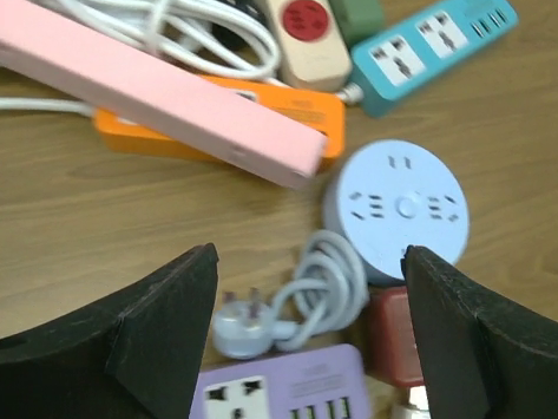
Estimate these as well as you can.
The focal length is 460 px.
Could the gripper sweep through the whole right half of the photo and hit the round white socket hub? yes
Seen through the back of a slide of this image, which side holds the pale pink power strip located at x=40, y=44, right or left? right
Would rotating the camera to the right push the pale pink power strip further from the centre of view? yes
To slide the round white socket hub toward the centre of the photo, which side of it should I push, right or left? right
